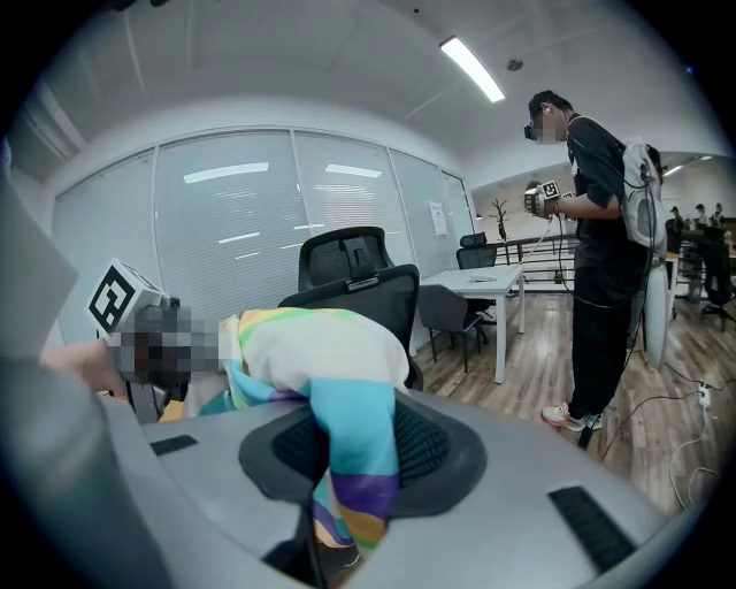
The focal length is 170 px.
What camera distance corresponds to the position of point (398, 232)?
1685 millimetres

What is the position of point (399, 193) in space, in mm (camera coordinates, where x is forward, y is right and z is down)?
(1683, 336, -1143)

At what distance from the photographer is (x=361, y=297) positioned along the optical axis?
534mm

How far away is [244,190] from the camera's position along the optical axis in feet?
2.961

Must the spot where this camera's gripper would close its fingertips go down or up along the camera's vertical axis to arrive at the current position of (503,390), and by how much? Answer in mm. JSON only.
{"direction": "down", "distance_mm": 586}

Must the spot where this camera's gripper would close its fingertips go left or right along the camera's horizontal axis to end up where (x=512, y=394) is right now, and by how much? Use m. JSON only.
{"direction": "right", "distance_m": 0.991}

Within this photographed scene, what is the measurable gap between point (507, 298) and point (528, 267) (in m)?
0.965

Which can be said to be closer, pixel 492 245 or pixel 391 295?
pixel 391 295

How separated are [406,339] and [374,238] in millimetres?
421

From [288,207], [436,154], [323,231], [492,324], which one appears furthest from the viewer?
[436,154]

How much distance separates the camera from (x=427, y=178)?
1.973 meters

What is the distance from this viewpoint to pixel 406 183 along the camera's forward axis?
1.745 meters

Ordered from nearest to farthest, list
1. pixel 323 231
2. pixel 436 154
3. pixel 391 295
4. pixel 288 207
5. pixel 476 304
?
1. pixel 391 295
2. pixel 288 207
3. pixel 323 231
4. pixel 476 304
5. pixel 436 154

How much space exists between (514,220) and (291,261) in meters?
4.307

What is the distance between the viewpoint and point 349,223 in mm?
1370

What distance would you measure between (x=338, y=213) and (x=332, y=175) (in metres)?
0.351

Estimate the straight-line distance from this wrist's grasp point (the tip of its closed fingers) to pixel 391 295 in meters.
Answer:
0.502

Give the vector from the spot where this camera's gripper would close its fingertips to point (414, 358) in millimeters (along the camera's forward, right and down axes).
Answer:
(1619, 487, 552)

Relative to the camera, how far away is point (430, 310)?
131.1 centimetres

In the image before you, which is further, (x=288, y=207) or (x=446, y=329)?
(x=446, y=329)

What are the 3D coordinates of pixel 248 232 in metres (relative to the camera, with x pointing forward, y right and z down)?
(0.954, -0.770, -0.435)

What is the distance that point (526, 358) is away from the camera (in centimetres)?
114.5

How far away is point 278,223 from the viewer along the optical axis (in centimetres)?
106.0

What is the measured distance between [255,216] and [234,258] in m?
0.309

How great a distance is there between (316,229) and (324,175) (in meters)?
0.491

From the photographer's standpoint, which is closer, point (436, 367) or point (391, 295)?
point (391, 295)

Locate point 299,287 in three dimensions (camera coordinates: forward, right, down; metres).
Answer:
(0.515, -0.212, -0.041)
